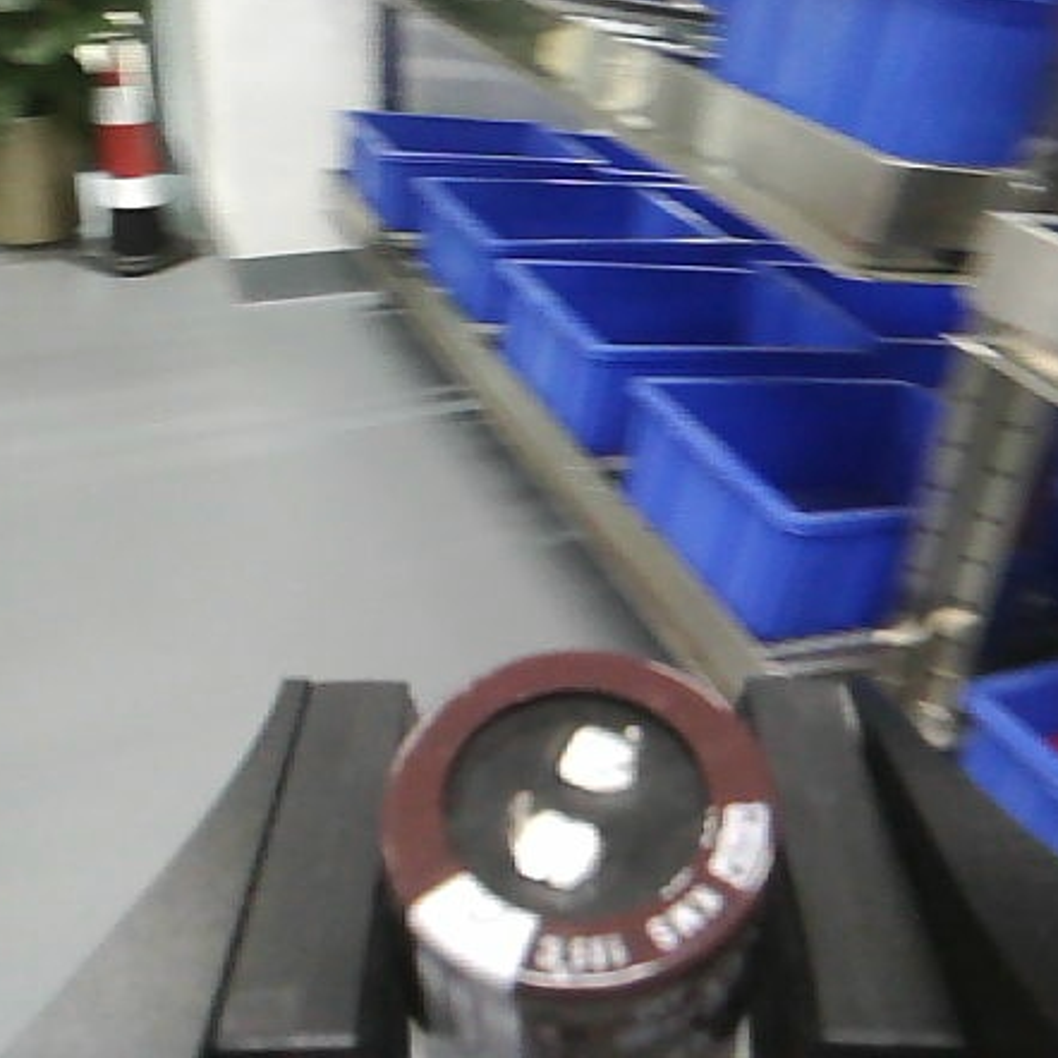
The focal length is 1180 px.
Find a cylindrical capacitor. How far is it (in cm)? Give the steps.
Pixel: (578, 812)
Edge pixels: (384, 855), (771, 855)
Span in pixels = 771 - 384 = 387 px
Actual span: about 3.1 cm
Depth = focal length * actual span / span in pixels = 1180 * 3.1 / 387 = 9.5 cm
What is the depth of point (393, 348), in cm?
264.4
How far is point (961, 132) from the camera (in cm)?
99.7
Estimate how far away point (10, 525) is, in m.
2.002
